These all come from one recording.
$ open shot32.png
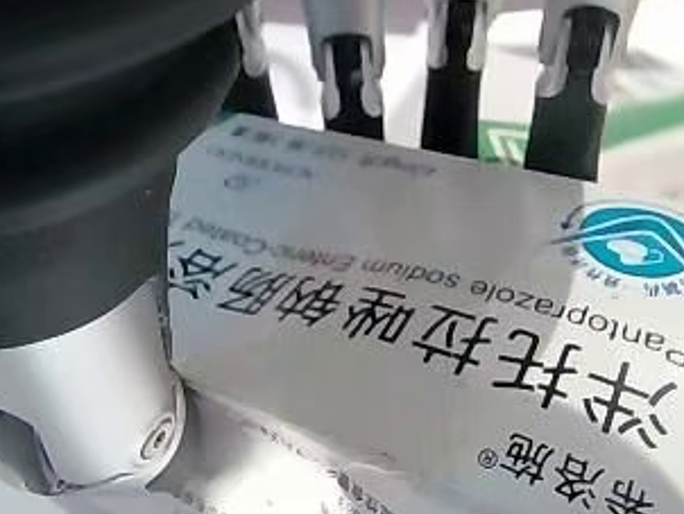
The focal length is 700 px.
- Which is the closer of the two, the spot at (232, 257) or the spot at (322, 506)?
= spot at (322, 506)
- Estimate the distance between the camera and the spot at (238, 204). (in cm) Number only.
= 12.4
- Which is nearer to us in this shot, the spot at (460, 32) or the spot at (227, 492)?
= spot at (227, 492)
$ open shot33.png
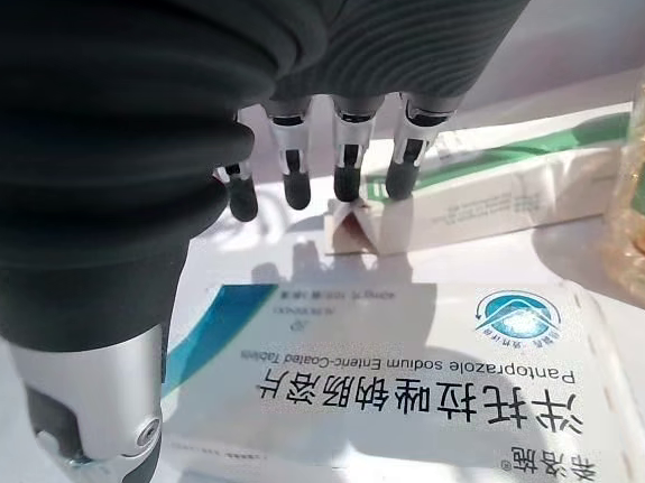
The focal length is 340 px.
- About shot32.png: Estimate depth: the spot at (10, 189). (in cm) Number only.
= 5.5
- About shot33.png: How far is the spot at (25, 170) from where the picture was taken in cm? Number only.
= 4.3
